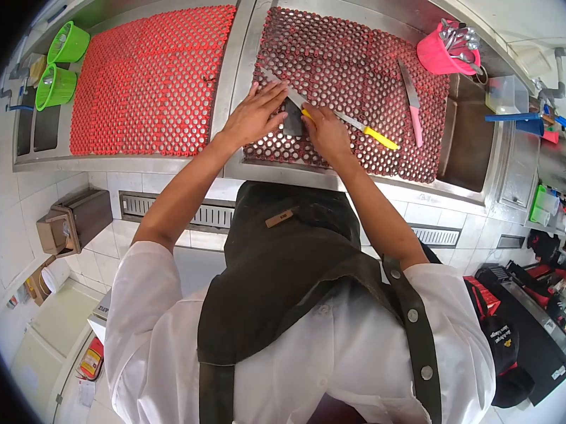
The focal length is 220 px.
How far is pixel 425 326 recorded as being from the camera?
0.510ft

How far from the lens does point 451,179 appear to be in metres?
0.748

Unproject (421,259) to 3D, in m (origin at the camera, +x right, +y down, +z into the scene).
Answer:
(0.252, 0.088, 0.336)

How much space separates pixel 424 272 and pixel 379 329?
0.185 meters

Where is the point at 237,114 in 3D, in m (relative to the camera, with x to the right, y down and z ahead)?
(-0.099, -0.203, 0.417)

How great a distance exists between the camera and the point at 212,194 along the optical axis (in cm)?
141.3

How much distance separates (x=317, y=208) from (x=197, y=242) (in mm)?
1216

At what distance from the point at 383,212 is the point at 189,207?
1.157 feet

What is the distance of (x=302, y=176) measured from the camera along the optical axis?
0.546 meters

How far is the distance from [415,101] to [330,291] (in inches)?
21.95

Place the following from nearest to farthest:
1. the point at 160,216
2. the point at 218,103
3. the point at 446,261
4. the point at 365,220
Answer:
1. the point at 160,216
2. the point at 365,220
3. the point at 218,103
4. the point at 446,261

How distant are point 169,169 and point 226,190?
90.5cm

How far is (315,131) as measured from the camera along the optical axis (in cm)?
42.7

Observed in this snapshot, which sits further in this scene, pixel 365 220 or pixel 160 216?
pixel 365 220

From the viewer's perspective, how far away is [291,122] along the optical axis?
47.9 cm

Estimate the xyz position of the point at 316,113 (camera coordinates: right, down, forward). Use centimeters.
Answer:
(6.5, -20.2, 41.1)

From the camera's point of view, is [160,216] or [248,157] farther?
[248,157]

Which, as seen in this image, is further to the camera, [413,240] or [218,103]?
[218,103]

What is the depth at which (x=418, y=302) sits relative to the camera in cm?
17.6

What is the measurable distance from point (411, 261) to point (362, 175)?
0.192 m

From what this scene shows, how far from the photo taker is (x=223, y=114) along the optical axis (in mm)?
475

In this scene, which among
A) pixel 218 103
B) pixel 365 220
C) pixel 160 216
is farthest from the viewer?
pixel 218 103

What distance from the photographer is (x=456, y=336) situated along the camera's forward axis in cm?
13.2
